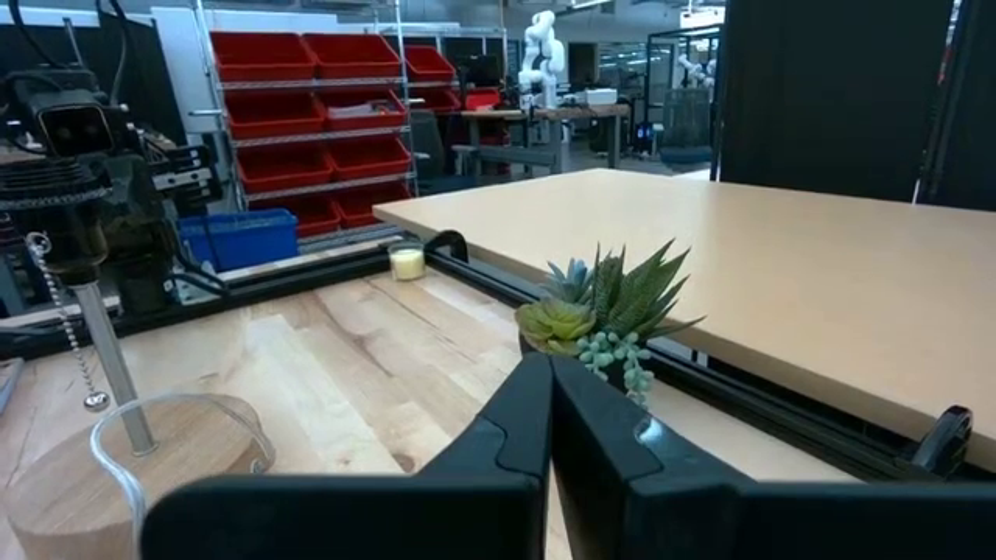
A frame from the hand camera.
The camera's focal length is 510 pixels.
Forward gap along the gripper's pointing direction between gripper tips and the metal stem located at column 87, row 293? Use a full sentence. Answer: Along where the gripper points, the separation between its tips and the metal stem located at column 87, row 293 is 17.5 cm.
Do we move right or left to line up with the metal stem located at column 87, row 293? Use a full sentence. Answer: The metal stem located at column 87, row 293 lies to the gripper's left.
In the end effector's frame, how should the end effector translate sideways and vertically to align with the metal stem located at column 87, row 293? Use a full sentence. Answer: In gripper coordinates, pointing the fingers straight at the metal stem located at column 87, row 293 calls for a shift of 25.2 cm left and 5.3 cm down.
